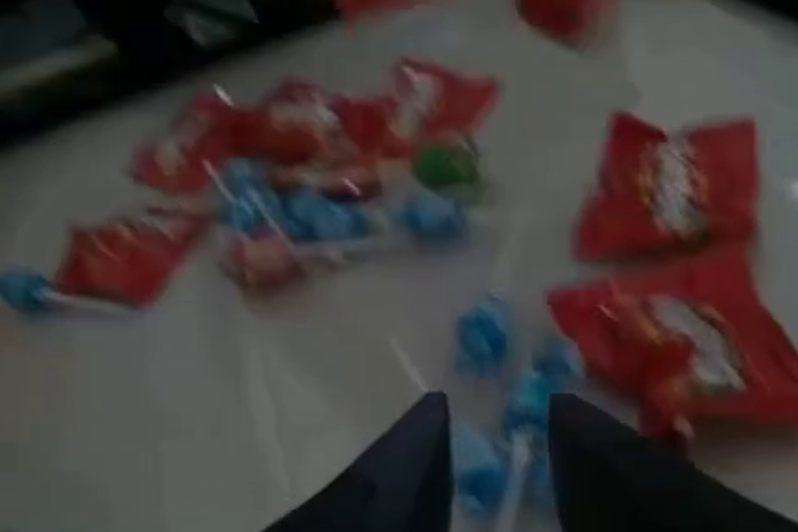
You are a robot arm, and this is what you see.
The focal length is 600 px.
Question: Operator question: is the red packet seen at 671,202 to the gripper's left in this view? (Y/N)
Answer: N.

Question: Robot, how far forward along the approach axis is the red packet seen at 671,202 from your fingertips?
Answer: 0.153 m.

